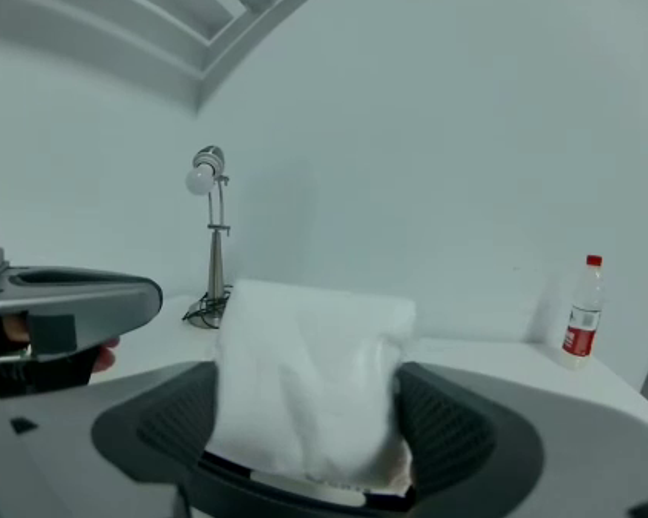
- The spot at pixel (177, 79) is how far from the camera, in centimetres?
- The spot at pixel (177, 79) sits about 62.1 centimetres away.
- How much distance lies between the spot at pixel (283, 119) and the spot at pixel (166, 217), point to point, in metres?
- Best guess: 0.512 metres.
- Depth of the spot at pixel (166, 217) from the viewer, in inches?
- Approximately 26.9 inches.
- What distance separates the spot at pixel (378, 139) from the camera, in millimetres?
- About 536 millimetres.
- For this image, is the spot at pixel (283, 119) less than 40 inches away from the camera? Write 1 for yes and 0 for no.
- 1
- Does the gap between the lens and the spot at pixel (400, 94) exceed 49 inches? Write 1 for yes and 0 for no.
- 0
